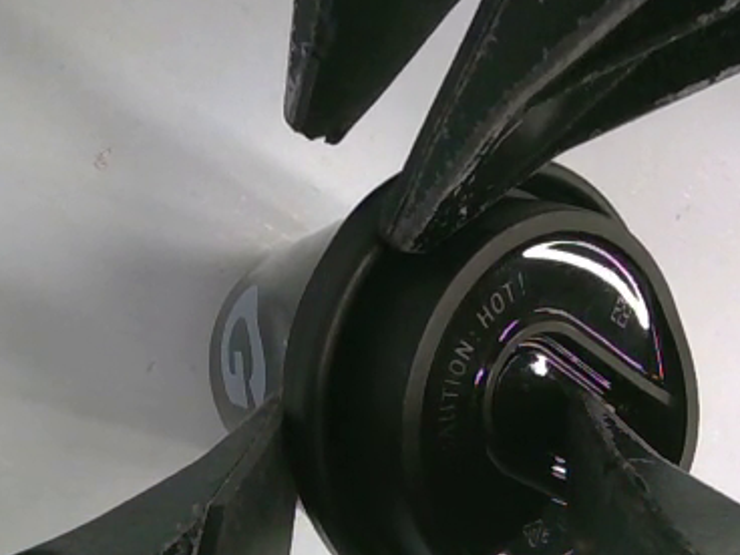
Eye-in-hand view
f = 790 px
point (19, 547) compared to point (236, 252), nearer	point (19, 547)
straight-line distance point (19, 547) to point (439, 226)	142 mm
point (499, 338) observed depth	134 mm
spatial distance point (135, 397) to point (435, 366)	112 mm
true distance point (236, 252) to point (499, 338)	112 mm
